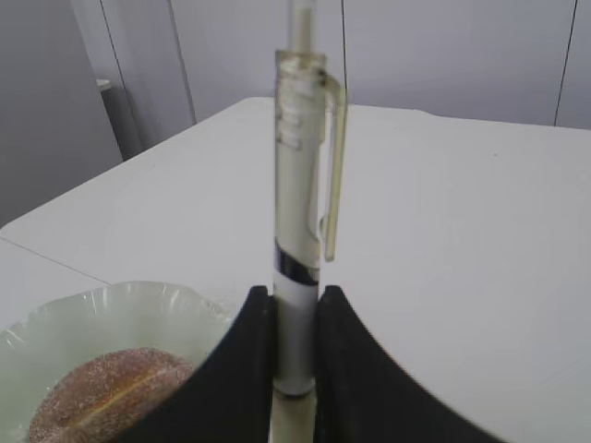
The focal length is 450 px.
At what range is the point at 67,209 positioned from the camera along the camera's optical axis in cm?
67.6

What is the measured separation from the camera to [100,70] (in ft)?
4.955

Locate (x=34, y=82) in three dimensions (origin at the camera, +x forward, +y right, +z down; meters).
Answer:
(1.134, -0.651, -0.302)

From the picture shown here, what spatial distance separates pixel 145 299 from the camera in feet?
1.322

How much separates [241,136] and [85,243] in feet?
1.164

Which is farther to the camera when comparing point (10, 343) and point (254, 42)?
point (254, 42)

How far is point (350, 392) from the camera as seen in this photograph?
72 millimetres

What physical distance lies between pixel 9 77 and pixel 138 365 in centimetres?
103.7

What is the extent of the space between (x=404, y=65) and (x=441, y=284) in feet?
1.823

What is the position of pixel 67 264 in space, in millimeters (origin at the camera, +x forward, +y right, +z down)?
(550, -276, 73)

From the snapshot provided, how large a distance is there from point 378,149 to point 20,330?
1.745 ft

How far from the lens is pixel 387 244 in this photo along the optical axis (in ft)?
1.657

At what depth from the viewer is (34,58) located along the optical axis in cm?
112.2

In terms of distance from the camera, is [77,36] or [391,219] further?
[77,36]

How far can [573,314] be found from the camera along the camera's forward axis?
389 millimetres

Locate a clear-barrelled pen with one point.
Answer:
(295,231)

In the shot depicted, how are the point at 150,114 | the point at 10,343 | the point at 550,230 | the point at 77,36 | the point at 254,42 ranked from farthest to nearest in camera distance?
1. the point at 150,114
2. the point at 77,36
3. the point at 254,42
4. the point at 550,230
5. the point at 10,343

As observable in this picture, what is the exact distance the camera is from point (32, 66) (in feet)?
3.681
